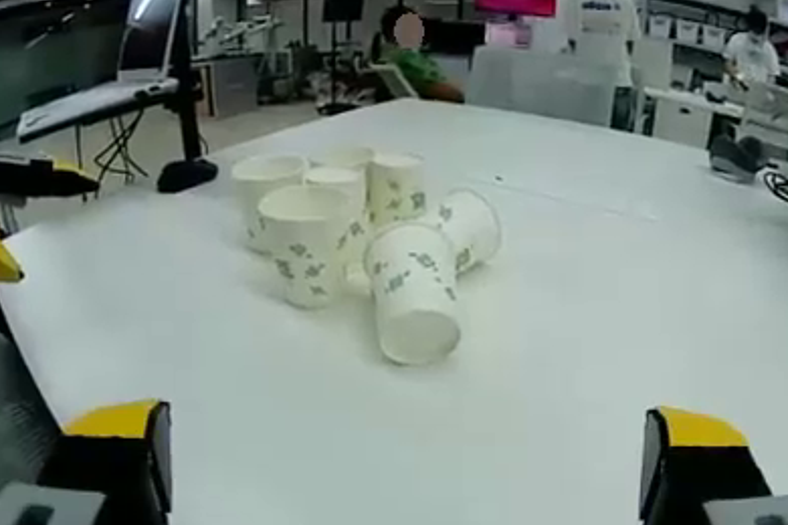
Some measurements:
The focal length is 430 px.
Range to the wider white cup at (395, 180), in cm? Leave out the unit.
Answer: 41.1
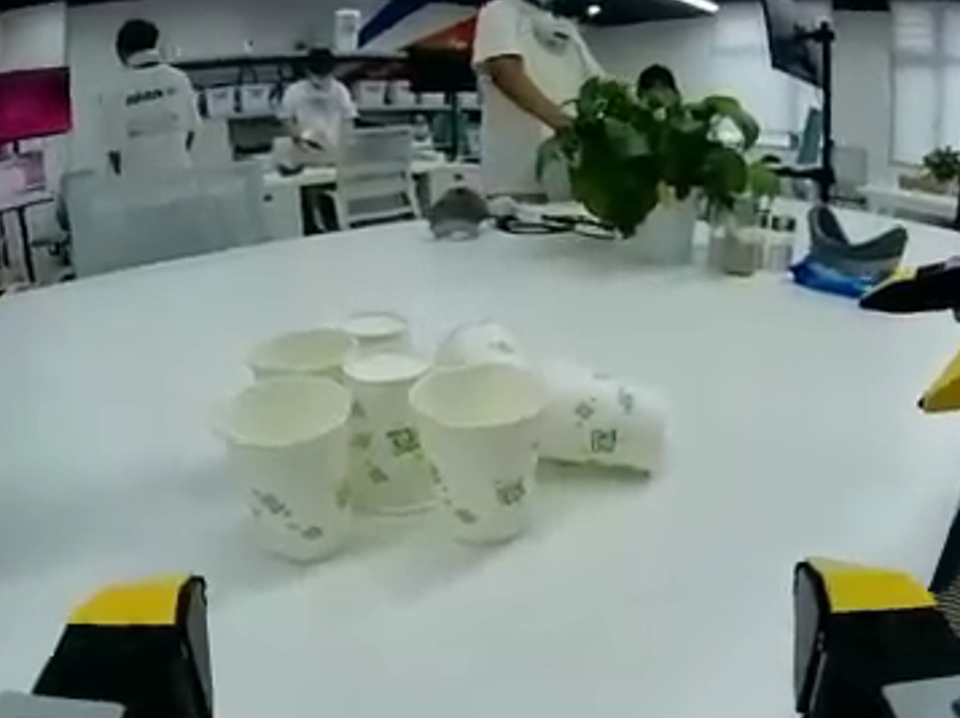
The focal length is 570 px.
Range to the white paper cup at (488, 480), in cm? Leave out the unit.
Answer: 27.6
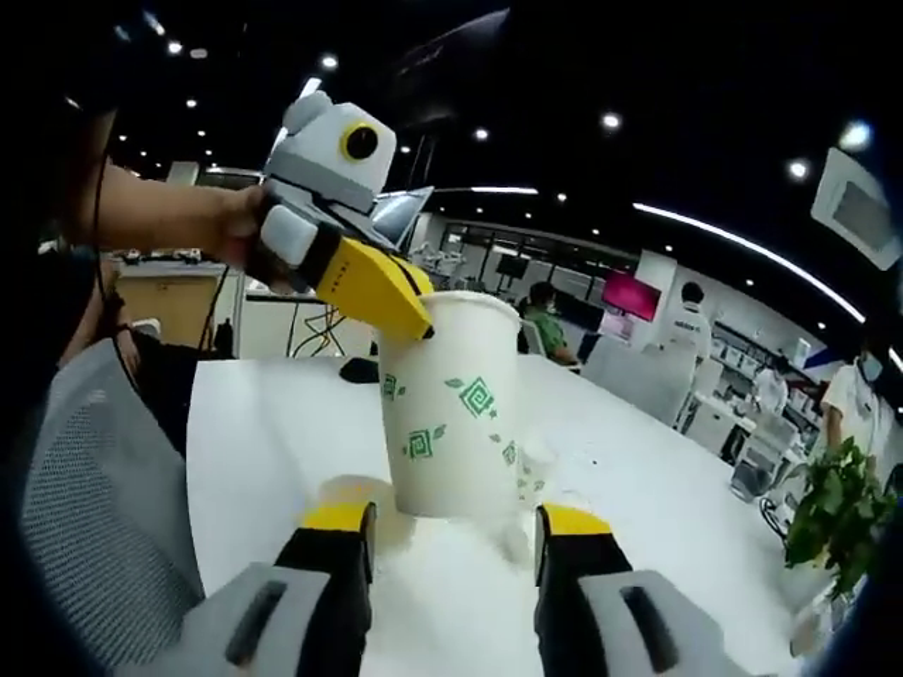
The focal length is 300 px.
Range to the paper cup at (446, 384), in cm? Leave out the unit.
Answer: 10.6
